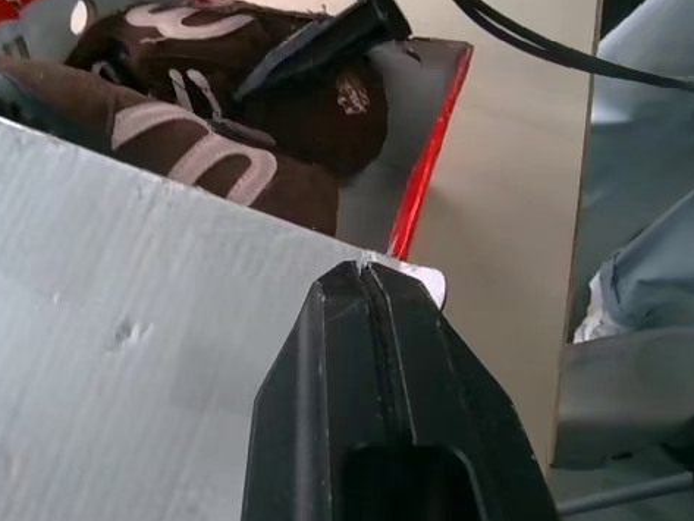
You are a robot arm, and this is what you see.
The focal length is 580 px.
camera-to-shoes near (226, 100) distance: 241mm.
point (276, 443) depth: 60mm.
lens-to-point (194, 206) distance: 137mm.
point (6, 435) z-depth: 123mm.
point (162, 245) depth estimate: 134mm.
